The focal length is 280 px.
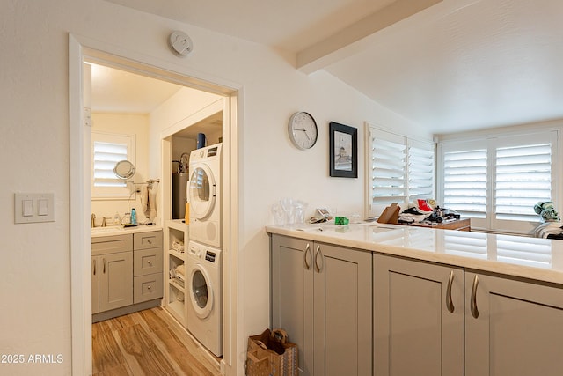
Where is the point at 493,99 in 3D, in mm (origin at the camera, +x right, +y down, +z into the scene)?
(2115, -888, 2816)

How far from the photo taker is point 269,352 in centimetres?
173

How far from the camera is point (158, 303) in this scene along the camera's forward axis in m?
3.17

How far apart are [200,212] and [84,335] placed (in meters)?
1.14

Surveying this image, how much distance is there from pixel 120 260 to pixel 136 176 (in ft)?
3.81

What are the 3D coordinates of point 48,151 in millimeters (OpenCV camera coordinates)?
(-1053, -167, 1275)

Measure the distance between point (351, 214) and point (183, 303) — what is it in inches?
78.7

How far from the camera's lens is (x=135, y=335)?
2523 millimetres

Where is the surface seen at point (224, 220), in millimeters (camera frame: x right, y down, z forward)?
(-410, 235, 2035)

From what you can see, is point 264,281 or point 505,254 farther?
point 264,281

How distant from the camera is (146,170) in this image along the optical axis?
3662 mm

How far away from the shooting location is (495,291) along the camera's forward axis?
102cm

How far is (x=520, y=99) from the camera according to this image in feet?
9.22

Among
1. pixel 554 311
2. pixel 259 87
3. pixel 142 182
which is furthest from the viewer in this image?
pixel 142 182

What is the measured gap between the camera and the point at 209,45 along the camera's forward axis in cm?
177

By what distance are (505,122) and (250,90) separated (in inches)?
138

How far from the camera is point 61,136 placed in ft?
4.26

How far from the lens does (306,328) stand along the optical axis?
175 centimetres

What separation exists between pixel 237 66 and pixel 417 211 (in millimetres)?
2200

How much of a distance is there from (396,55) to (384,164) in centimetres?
133

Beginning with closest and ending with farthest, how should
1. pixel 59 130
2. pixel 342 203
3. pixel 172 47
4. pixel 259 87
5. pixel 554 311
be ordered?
pixel 554 311 → pixel 59 130 → pixel 172 47 → pixel 259 87 → pixel 342 203

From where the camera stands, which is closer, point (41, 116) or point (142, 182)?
point (41, 116)

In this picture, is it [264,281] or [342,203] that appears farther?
[342,203]
